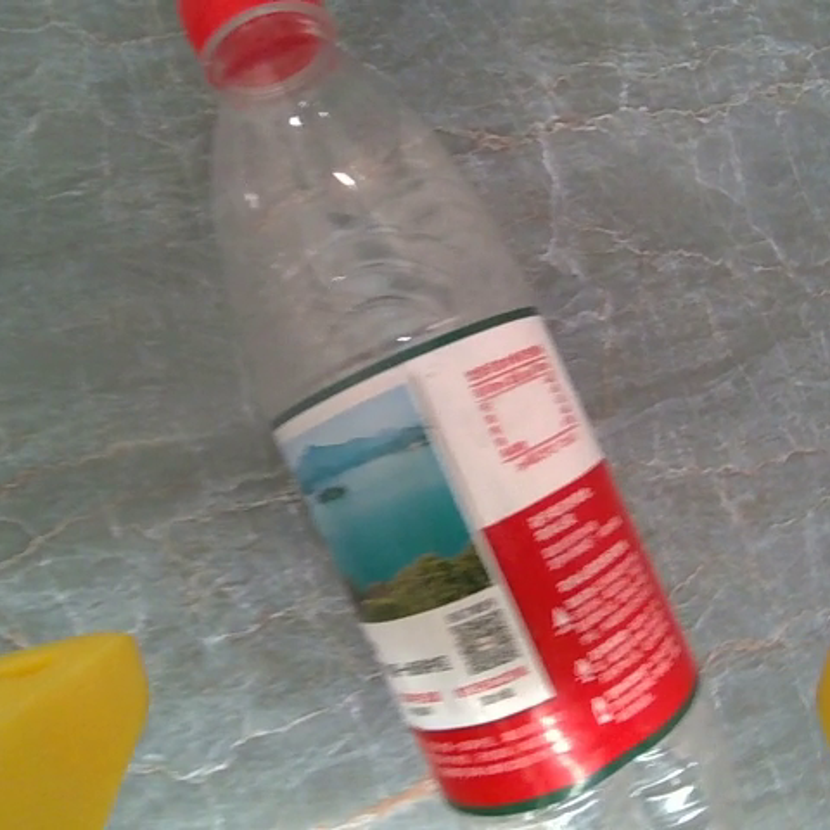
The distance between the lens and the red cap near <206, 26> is 147 mm.
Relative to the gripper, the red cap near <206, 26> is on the left.
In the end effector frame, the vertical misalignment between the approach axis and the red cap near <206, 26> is 85 mm up.
